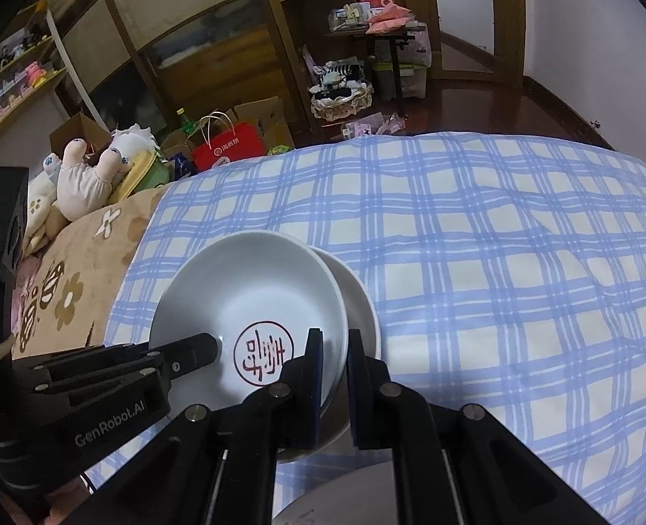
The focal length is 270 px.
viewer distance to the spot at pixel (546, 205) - 19.8 centimeters.
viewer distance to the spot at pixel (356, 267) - 21.6 centimeters.
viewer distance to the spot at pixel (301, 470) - 14.0 centimeters.
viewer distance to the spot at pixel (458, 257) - 19.5 centimeters.
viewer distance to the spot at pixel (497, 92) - 125.4 centimeters.
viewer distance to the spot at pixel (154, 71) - 90.5 centimeters.
